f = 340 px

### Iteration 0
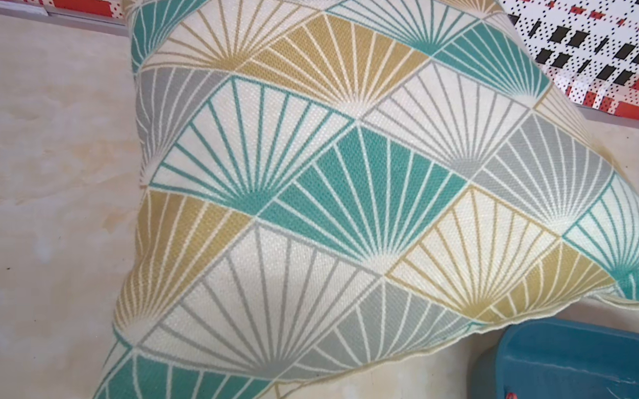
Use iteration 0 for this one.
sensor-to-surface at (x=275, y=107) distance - 19.4 cm
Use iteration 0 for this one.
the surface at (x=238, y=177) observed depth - 18.0 cm

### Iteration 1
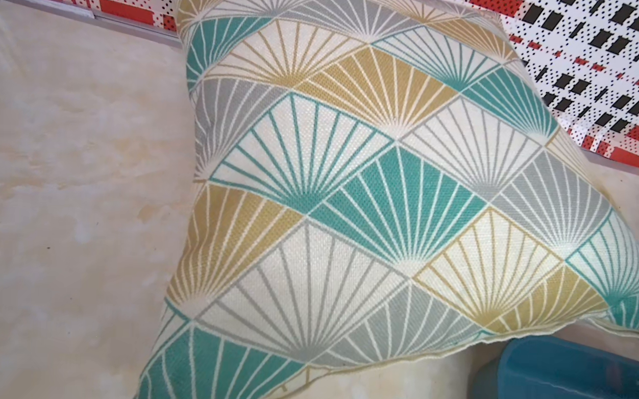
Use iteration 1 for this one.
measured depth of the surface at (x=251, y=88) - 23.6 cm
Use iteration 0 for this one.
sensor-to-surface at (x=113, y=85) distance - 41.0 cm
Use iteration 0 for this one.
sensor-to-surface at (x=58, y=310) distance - 28.0 cm
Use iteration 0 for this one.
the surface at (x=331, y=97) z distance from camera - 19.9 cm
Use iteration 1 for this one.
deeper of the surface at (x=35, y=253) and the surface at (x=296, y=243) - The surface at (x=35, y=253)
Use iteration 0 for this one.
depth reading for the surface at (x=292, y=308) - 17.1 cm
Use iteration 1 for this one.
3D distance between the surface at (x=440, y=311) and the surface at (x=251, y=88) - 18.2 cm
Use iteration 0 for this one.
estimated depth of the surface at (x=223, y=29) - 22.4 cm
